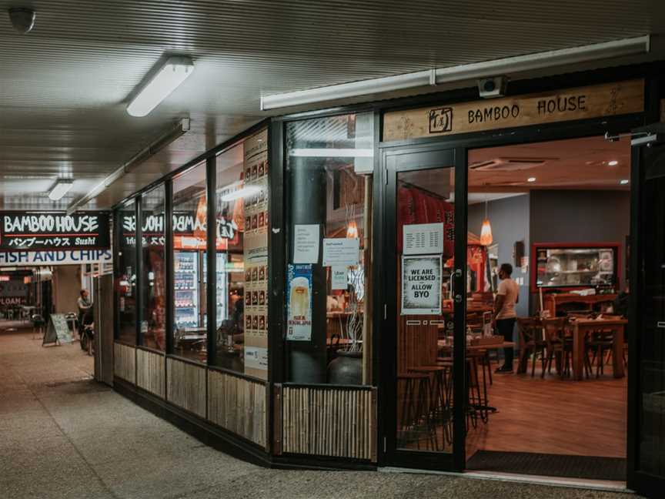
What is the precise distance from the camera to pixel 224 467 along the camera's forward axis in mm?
7121

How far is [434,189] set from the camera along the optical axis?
6109 mm

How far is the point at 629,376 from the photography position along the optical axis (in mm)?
5262

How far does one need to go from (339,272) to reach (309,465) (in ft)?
5.58

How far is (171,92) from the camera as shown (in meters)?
5.86

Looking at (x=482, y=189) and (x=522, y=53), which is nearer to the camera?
(x=522, y=53)

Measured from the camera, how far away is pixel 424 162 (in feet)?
19.9

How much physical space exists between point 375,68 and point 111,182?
562 centimetres

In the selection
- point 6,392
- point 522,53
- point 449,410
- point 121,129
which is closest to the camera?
point 522,53

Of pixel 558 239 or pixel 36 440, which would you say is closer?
pixel 36 440

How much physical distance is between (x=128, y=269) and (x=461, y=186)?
849 cm

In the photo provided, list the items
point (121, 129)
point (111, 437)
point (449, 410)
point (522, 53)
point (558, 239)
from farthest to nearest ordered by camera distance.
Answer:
point (558, 239) > point (111, 437) > point (121, 129) > point (449, 410) > point (522, 53)

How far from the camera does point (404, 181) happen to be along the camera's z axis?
619 centimetres

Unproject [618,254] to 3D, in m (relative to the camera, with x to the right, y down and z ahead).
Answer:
(6.04, 0.11, 15.82)

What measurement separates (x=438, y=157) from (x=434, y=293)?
109cm

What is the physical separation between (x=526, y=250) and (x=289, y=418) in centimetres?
997

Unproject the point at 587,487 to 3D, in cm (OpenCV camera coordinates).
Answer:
(184, 171, 539)

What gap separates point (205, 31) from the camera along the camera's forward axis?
4.58 meters

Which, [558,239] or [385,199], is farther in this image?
[558,239]

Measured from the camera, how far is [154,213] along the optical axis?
11305mm

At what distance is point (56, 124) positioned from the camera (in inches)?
281

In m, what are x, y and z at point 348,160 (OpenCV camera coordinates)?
(0.14, -0.77, 6.49)

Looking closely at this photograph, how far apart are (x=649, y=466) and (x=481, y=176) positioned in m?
8.49
